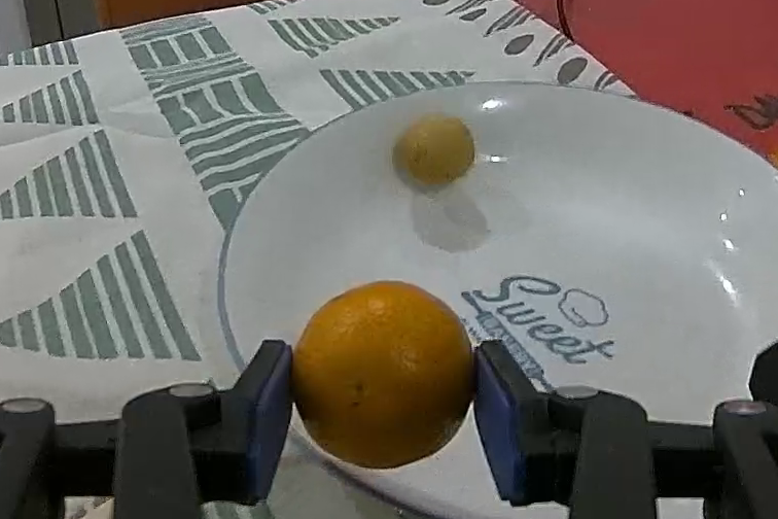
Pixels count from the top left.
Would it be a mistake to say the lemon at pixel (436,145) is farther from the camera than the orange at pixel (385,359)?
no
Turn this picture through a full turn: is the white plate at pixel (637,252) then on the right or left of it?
right
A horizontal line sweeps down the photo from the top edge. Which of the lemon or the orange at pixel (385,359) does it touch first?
the lemon
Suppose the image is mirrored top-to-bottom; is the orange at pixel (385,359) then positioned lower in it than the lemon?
no
